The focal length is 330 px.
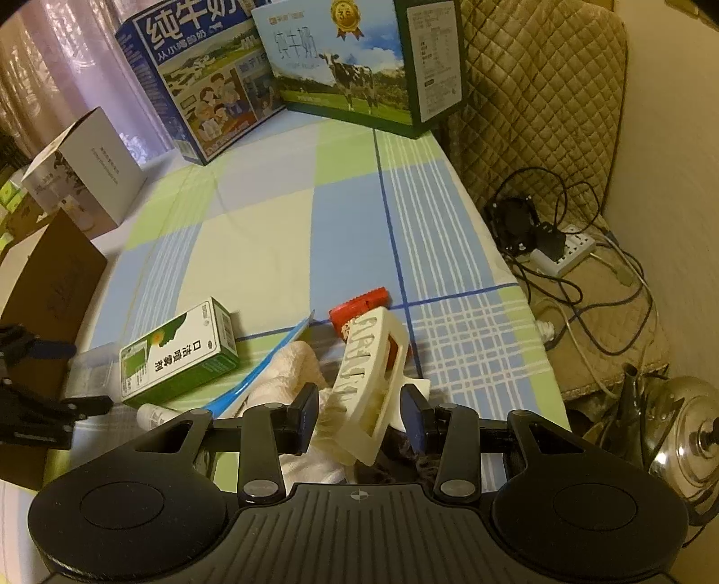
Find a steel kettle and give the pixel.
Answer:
[674, 431]

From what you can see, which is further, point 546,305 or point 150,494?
point 546,305

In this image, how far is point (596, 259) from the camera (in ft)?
1.89

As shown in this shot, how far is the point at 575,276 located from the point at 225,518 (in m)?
0.70

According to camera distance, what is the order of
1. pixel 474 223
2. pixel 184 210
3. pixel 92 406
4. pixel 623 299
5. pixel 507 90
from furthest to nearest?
1. pixel 623 299
2. pixel 507 90
3. pixel 184 210
4. pixel 474 223
5. pixel 92 406

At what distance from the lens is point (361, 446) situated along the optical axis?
152 mm

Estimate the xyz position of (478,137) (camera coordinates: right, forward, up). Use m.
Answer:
(0.208, 0.503, 0.300)

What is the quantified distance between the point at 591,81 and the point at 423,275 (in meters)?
0.56

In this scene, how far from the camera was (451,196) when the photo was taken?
30.2 centimetres

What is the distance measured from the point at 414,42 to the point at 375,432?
362 mm

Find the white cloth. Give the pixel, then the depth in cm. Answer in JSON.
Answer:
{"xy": [287, 364], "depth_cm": 19.4}

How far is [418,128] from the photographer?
0.36 meters

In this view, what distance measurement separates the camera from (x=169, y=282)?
0.32m

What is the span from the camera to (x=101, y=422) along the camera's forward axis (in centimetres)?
24.9

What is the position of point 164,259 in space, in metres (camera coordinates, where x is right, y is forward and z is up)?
(-0.231, 0.348, 0.060)

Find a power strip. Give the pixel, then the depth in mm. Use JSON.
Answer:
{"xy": [570, 249], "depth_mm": 571}

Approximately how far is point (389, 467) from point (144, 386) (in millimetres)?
202

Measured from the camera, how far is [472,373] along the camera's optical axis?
0.21 m

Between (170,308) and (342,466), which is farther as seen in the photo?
(170,308)

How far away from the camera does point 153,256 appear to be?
357 millimetres

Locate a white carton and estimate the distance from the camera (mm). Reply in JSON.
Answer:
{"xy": [85, 171], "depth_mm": 341}

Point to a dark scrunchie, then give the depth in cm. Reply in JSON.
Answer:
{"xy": [386, 467], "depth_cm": 16.6}
